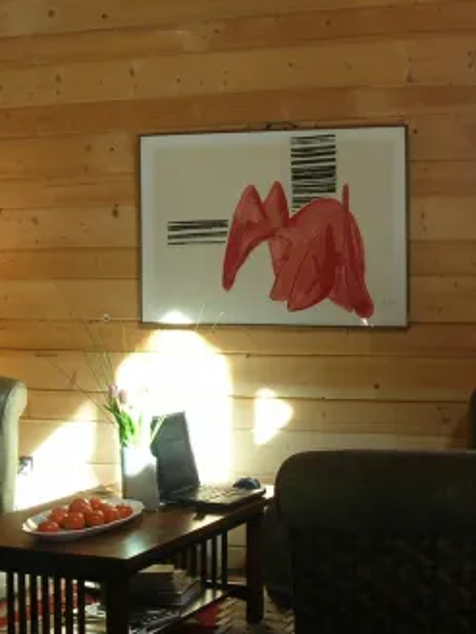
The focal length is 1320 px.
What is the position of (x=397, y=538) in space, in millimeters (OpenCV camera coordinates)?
(352, 486, 2968)

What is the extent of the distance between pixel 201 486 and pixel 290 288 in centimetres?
95

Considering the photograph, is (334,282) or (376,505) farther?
(334,282)

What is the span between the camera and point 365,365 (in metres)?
5.25

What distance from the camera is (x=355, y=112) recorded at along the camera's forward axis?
5.24 meters

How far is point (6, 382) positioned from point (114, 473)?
2.11 ft

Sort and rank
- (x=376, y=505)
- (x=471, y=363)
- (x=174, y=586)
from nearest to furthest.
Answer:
(x=376, y=505)
(x=174, y=586)
(x=471, y=363)

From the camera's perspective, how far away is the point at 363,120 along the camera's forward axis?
5224mm

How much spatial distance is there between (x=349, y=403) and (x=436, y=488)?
7.81ft

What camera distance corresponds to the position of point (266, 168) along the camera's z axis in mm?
5361

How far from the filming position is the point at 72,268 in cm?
575

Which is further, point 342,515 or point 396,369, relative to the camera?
point 396,369

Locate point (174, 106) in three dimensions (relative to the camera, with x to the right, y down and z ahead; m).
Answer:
(-0.27, -0.88, 5.52)

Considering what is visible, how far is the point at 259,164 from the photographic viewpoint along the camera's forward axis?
5371 mm

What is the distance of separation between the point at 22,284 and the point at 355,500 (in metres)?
3.18

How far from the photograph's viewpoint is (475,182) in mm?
5079

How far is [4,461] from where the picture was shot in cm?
534

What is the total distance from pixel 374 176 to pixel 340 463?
7.90 ft

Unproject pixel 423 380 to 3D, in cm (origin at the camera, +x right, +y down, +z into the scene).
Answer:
(72, 24, 518)

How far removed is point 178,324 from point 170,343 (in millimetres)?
89

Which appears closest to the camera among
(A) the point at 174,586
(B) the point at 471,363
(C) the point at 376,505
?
(C) the point at 376,505

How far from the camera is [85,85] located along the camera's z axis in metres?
5.68
